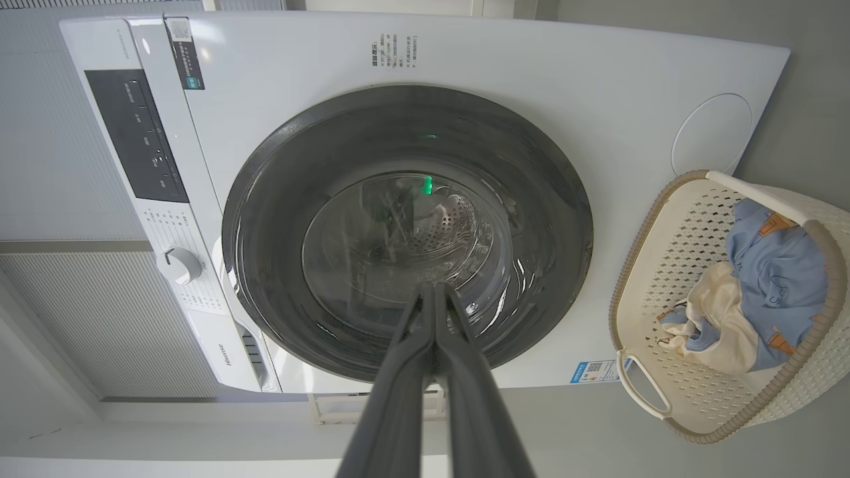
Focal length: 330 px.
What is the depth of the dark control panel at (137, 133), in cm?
35.1
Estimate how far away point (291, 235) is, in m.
0.414
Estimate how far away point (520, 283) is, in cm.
47.1
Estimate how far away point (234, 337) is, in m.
0.532
